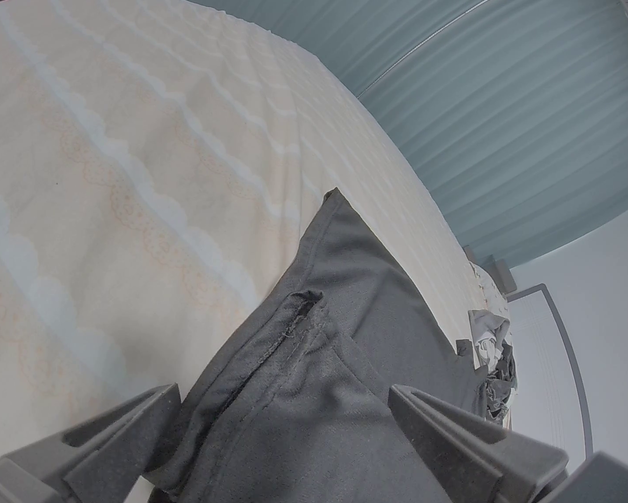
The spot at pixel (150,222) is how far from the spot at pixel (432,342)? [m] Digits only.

0.364

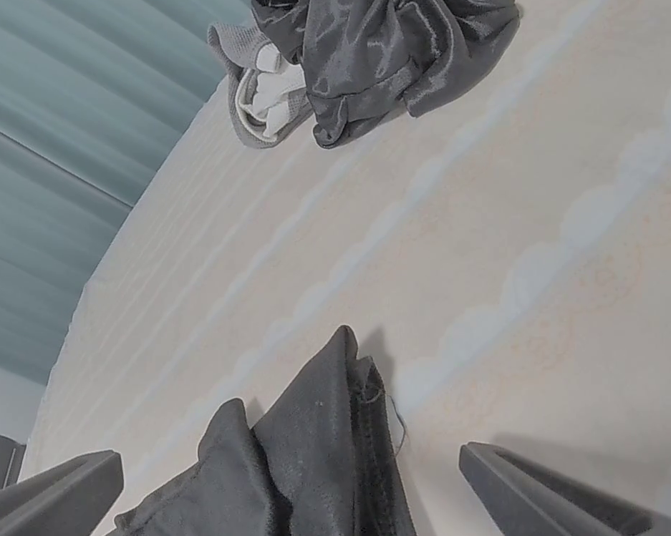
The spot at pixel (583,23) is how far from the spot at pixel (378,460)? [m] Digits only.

0.210

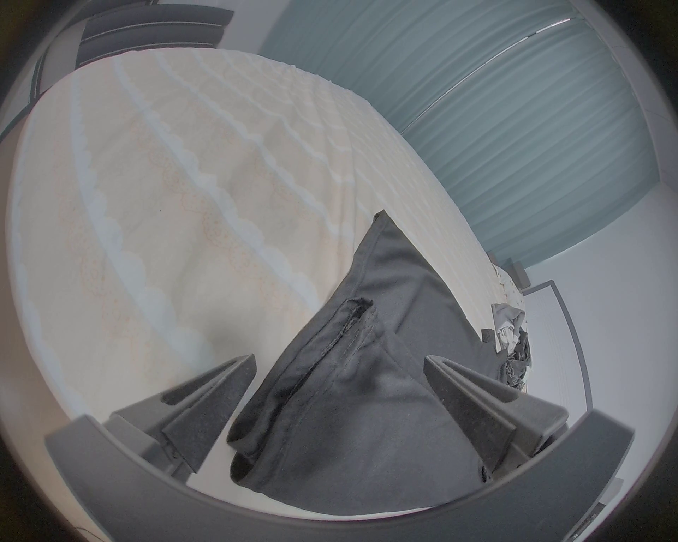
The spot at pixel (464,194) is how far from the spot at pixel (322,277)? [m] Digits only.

1.706

